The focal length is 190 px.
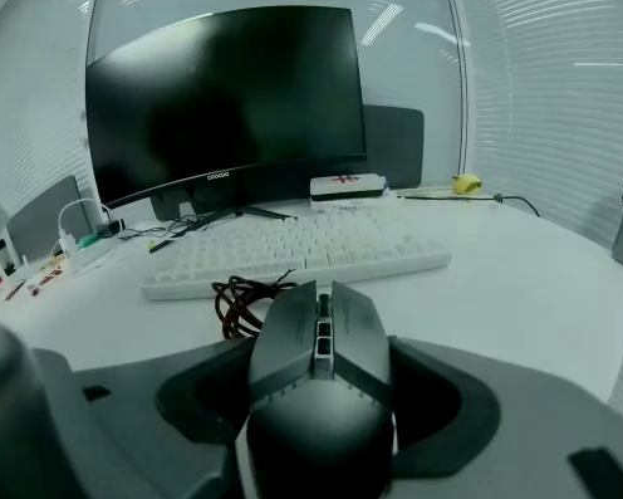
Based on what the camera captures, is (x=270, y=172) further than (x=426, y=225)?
Yes

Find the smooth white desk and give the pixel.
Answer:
(516, 292)

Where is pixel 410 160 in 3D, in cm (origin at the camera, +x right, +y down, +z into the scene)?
(29.7, -27.1, 50.2)

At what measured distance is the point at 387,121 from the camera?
441 mm

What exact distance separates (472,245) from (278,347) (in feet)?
0.965

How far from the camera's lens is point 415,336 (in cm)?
12.6

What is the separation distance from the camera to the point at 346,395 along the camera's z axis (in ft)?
0.245

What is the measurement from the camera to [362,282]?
189 millimetres

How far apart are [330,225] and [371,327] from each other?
6.95 inches

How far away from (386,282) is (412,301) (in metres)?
0.035

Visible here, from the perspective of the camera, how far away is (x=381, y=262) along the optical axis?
18.4cm

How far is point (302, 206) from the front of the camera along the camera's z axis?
451mm

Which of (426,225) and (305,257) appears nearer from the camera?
(305,257)

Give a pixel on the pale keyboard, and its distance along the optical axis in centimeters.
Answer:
(293, 255), 20.4 centimeters

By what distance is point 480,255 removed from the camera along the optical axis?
0.203 meters

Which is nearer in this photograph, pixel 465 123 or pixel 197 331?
pixel 197 331

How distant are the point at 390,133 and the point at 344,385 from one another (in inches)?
22.84

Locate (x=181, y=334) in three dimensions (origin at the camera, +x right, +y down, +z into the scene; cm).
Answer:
(-11.9, 7.8, 14.7)

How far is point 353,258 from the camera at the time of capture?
19.1cm
